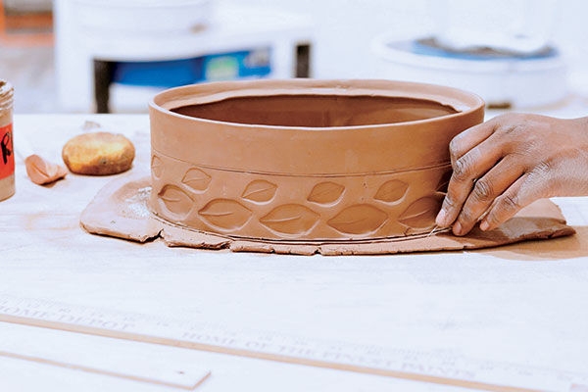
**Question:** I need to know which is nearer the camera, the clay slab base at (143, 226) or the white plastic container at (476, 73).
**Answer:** the clay slab base

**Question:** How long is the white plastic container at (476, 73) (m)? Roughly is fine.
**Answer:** ~0.3 meters

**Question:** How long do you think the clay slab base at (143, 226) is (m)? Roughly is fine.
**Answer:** ~0.5 meters

